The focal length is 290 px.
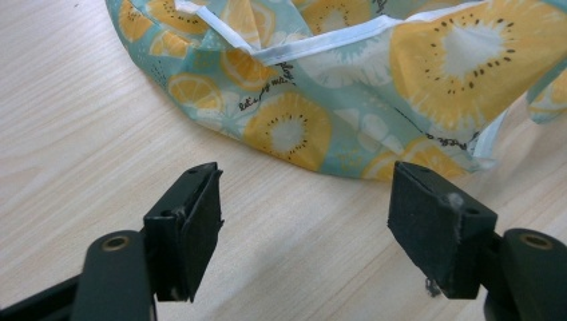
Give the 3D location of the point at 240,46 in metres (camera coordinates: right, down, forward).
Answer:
(-0.021, -0.055, 0.139)

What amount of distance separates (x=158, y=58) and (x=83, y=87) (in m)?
0.091

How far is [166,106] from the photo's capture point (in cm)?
19.0

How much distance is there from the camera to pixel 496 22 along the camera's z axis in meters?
0.095

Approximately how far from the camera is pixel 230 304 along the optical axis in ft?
0.449

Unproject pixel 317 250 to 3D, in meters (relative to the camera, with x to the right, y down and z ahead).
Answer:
(0.017, 0.045, 0.145)

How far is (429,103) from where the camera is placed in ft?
0.352

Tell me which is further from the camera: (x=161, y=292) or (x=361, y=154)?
(x=361, y=154)

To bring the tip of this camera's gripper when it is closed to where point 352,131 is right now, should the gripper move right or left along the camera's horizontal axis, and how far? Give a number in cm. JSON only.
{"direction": "right", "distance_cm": 2.5}

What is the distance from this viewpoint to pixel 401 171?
0.301 feet

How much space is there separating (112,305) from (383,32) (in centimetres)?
11.5

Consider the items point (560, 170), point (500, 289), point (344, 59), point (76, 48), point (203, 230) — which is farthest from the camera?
point (76, 48)

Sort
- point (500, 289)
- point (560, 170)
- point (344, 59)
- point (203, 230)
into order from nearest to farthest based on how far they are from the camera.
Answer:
point (500, 289), point (203, 230), point (344, 59), point (560, 170)

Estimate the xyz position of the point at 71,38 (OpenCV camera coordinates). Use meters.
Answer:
(-0.178, -0.103, 0.241)

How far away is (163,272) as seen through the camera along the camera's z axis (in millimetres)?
70

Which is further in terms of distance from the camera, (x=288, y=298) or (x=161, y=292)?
(x=288, y=298)

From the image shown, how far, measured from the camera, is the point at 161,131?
18.1 cm

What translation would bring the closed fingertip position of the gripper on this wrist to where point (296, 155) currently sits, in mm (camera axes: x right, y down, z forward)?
(-3, -10, 48)

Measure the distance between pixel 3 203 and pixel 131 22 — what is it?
13.5 cm

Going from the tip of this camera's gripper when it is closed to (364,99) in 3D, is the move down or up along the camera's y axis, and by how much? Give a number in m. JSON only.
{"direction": "up", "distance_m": 0.034}

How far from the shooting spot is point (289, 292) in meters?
0.139

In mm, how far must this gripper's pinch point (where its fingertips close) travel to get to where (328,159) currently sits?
47

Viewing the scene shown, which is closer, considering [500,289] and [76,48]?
[500,289]

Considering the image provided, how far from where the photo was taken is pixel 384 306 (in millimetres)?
132

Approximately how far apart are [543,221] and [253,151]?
15.1 centimetres

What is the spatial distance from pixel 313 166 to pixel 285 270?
56 mm

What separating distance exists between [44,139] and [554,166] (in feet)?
1.000
